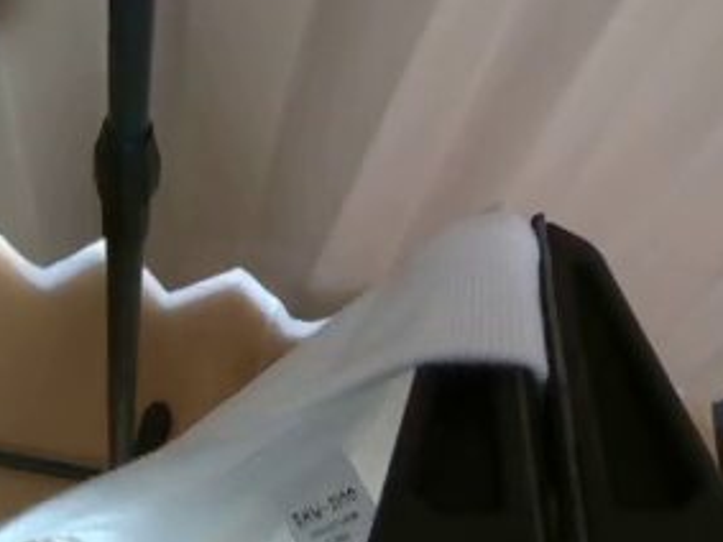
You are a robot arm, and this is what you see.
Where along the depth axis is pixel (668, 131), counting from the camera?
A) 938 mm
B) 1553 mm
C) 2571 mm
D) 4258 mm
A
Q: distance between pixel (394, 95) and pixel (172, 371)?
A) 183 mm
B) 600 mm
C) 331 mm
B
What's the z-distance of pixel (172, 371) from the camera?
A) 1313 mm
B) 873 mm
A
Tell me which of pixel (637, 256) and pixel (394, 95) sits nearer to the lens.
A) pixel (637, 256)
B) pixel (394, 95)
B
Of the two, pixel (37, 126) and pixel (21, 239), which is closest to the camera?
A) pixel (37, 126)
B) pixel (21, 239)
A
